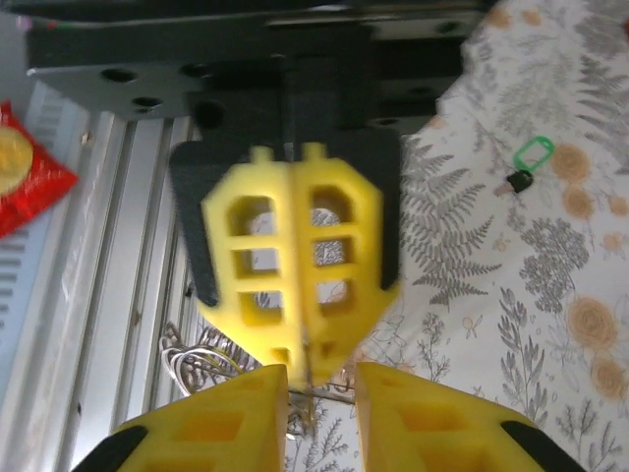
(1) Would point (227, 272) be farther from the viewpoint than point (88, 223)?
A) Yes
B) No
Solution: B
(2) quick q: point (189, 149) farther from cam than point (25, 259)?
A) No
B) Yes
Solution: A
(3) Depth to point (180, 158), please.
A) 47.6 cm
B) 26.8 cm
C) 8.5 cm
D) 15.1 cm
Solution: C
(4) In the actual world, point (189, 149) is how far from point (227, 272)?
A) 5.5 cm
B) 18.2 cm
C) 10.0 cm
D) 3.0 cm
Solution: D
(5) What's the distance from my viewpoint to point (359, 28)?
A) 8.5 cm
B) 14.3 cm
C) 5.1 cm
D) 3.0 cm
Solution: A
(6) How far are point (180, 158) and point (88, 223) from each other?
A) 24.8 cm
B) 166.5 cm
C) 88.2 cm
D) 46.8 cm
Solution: A
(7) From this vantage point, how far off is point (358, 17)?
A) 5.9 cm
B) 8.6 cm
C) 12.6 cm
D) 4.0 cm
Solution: B
